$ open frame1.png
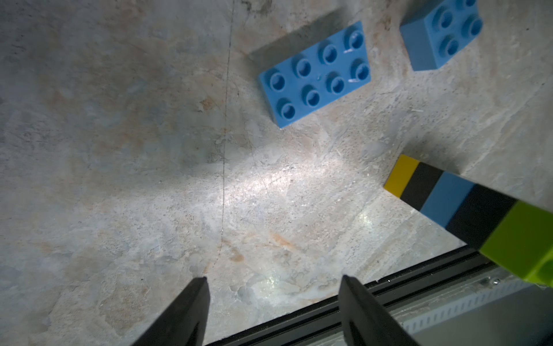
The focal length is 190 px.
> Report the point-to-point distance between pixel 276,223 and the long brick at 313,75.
Just about 4.4 inches.
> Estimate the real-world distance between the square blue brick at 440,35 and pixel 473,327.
16.7 inches
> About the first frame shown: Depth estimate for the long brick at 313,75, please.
About 4.4 inches.
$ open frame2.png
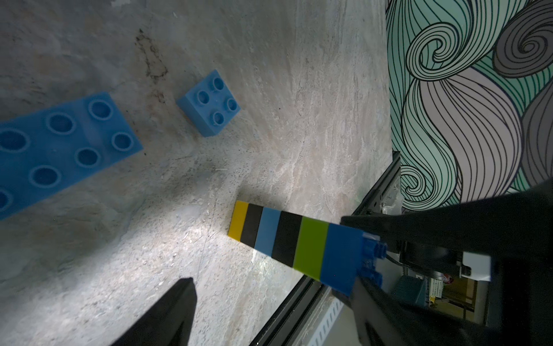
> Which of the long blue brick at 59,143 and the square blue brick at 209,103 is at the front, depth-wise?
The nearer one is the long blue brick.
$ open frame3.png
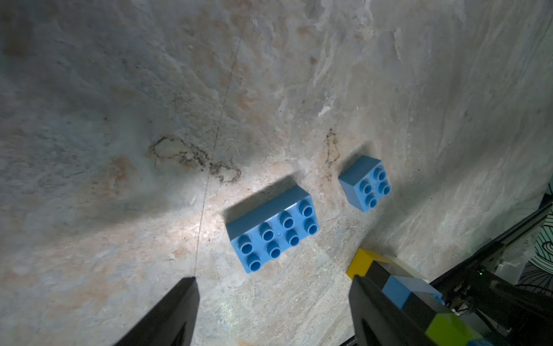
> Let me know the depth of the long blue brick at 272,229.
The long blue brick at 272,229 sits about 5.2 inches away.
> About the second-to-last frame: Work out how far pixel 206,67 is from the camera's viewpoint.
About 6.1 inches from the camera.
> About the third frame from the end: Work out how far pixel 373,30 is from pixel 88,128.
Somewhere around 7.4 inches.
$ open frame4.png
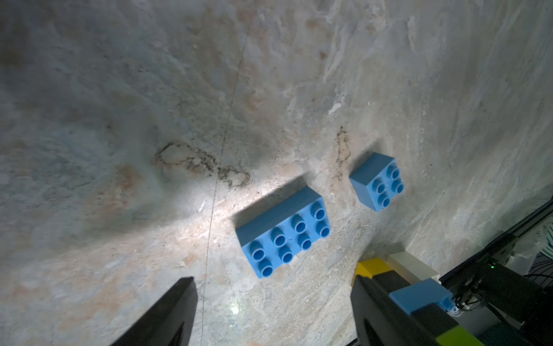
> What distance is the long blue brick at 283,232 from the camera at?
It's 5.2 inches away.
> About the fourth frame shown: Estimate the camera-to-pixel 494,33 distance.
I'd estimate 7.0 inches.
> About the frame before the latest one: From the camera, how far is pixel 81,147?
Roughly 3.8 inches from the viewpoint.
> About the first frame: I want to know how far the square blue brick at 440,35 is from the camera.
It's 4.6 inches away.
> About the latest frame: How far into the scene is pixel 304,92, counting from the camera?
I'd estimate 4.9 inches.
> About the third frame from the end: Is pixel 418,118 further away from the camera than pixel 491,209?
yep
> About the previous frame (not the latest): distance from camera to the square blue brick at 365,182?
Around 6.1 inches.
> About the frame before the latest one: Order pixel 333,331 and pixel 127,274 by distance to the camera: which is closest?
Going with pixel 127,274.
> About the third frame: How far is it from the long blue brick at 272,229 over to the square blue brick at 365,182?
3.2 inches
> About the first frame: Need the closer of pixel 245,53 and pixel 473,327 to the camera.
It looks like pixel 245,53 is nearer.
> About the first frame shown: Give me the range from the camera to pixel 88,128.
I'd estimate 4.6 inches.
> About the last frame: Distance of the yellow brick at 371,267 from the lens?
The depth is 8.0 inches.
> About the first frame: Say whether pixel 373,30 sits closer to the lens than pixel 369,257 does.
yep
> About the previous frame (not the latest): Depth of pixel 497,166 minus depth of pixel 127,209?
It's 6.6 inches farther away.
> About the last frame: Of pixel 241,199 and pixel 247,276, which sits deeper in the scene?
The farther one is pixel 247,276.
